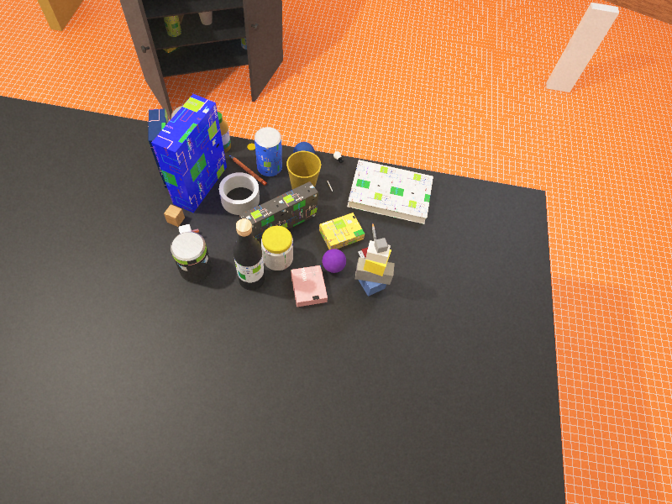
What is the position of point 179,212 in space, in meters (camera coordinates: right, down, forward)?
(-0.375, -0.096, 1.204)

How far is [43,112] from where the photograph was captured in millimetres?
1375

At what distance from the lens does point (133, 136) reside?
53.45 inches

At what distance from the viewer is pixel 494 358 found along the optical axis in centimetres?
112.4

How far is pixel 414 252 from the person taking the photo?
124.5 cm

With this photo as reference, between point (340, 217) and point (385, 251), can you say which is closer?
point (385, 251)

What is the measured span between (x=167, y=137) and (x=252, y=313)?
1.392ft

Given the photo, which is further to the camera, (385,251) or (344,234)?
(344,234)

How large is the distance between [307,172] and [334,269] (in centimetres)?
29.7

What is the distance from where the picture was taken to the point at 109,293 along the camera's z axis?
1.130 metres

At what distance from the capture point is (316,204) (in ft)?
4.045

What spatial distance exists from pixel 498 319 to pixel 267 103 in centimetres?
160.2

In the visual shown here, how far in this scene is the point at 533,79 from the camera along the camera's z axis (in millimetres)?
2567

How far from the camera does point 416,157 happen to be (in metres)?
2.247

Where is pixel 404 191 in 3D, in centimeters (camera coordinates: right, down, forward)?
(17.7, -15.5, 130.1)

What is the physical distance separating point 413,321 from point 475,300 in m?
0.165

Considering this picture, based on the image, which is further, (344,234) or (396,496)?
(344,234)
